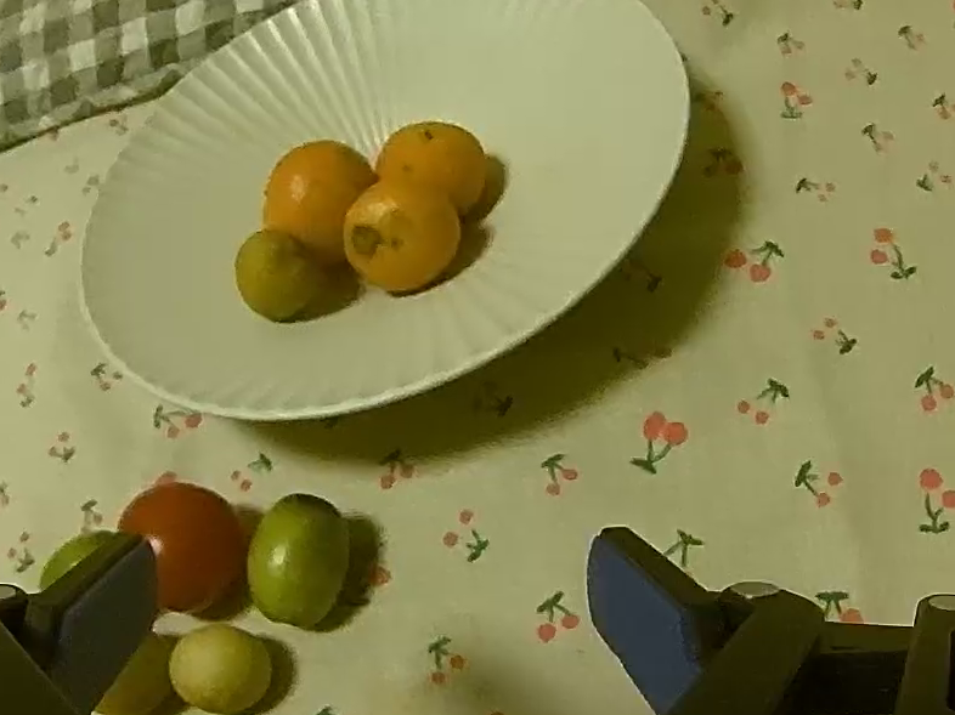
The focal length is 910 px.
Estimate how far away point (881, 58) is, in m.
0.280
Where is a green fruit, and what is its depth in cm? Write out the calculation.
Location: (295, 566)
Endpoints: (281, 622), (314, 496)
Span in pixels = √((314 − 281)² + (622 − 496)²) = 130 px
Physical span ≈ 3.4 cm
Distance from the camera = focal length × physical span ÷ span in pixels = 910 × 3.4 ÷ 130 = 23.8 cm
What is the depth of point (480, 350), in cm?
21.8
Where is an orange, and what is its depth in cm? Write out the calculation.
Location: (315, 183)
Endpoints: (297, 239), (335, 141)
Span in pixels = √((335 − 297)² + (239 − 141)²) = 105 px
Physical span ≈ 3.5 cm
Distance from the camera = focal length × physical span ÷ span in pixels = 910 × 3.5 ÷ 105 = 30.3 cm
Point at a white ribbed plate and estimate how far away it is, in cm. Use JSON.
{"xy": [558, 68], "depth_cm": 30.1}
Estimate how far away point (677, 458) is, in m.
0.225
